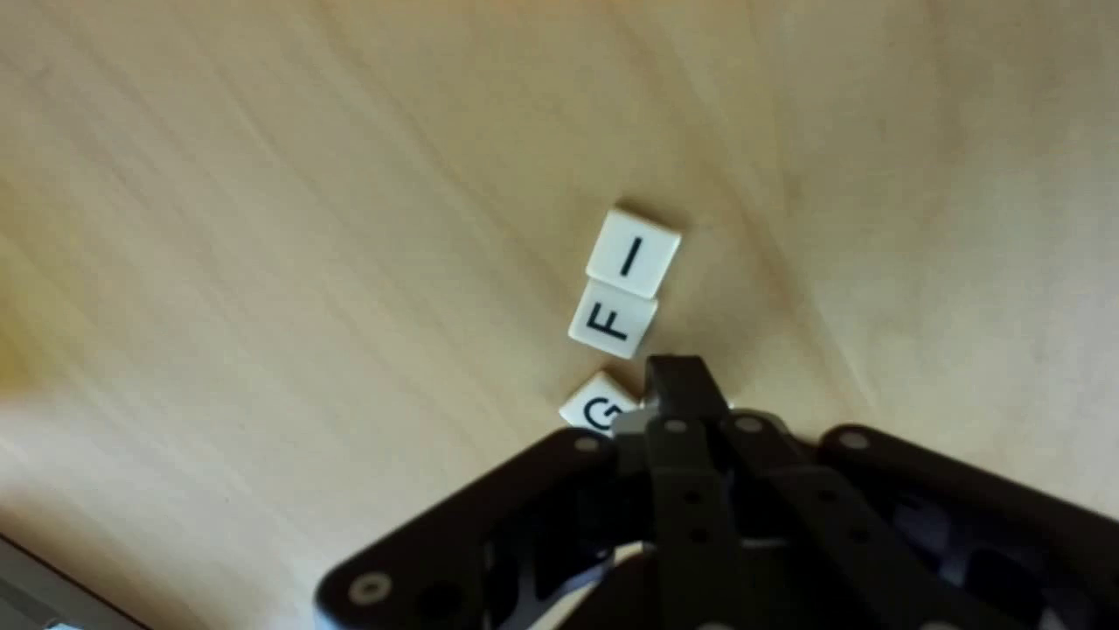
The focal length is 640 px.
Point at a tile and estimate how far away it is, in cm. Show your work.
Pixel: (635, 248)
Opposite edges: (597, 239), (668, 268)
Size in the image = sqrt((668 - 597)^2 + (268 - 239)^2) = 77 px
True size ≈ 1.9 cm
Depth = focal length * true size / size in the image = 640 * 1.9 / 77 = 15.8 cm
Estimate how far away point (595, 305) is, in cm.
16.4
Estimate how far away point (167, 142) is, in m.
0.17
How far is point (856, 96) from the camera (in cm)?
13.7
